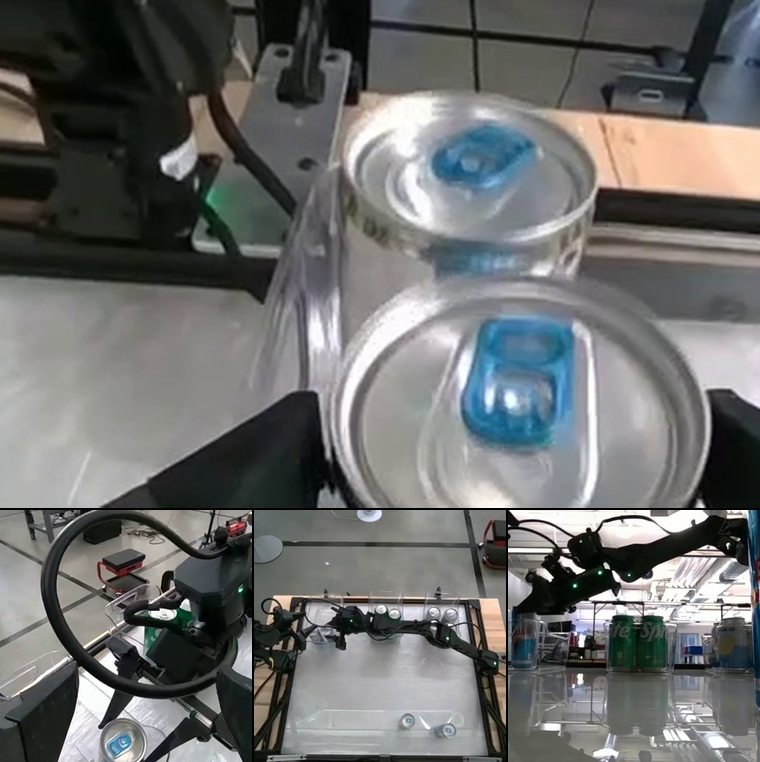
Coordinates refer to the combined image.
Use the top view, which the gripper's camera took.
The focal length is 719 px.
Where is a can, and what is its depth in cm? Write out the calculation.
Position in the image: (514, 430)
Edges: (338, 484), (697, 484)
Apparent size = 697 - 338 = 359 px
Physical size ≈ 4.5 cm
Distance = focal length · physical size / apparent size = 719 · 4.5 / 359 = 9.0 cm
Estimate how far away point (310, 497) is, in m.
0.097
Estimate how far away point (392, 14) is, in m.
2.749
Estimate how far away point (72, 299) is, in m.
0.302
